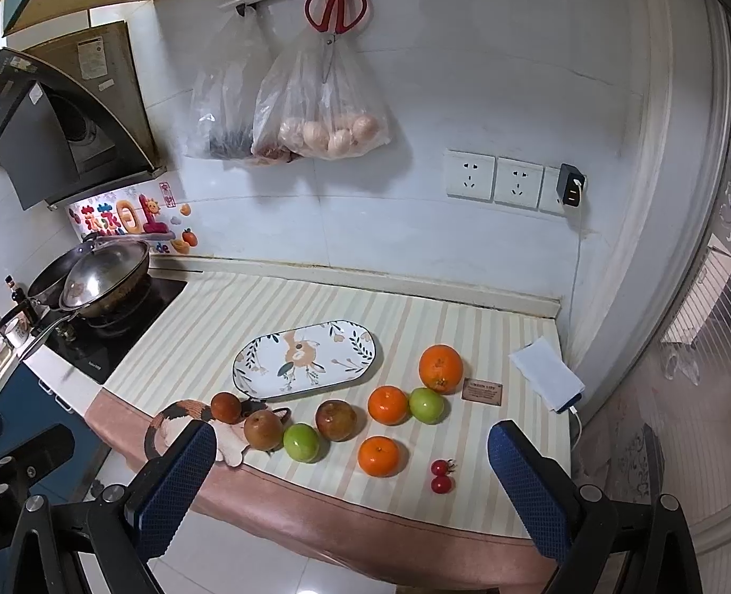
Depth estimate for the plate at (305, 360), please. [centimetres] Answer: The camera is 62.1 cm from the plate at (305, 360).
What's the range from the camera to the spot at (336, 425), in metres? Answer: It's roughly 0.469 m from the lens.
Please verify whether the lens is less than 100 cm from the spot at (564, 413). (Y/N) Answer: Y.
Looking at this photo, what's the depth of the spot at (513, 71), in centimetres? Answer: I'd estimate 40.3 cm.
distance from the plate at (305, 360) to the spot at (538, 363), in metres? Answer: It comes to 0.457 m.
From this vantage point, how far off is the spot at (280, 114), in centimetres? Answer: 48.2 cm or so.
